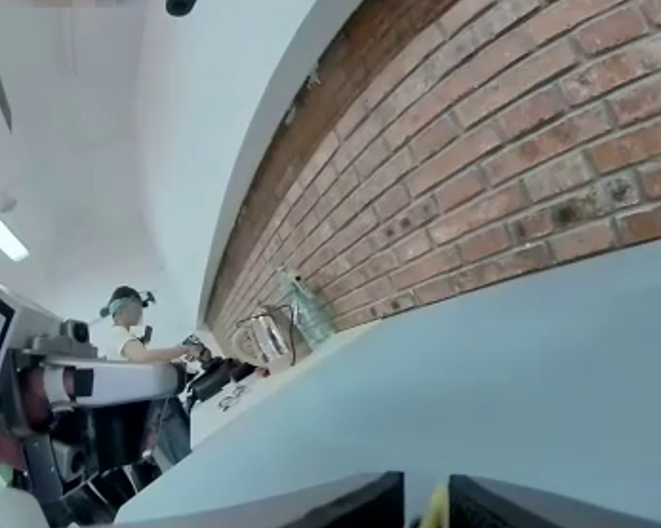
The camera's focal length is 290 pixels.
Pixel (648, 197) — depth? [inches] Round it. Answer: 10 inches
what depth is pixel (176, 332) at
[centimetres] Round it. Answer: 377 centimetres
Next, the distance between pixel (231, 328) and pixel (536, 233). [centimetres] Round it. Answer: 256 centimetres
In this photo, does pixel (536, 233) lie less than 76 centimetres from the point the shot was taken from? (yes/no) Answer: Yes
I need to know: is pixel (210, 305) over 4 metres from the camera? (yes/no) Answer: No
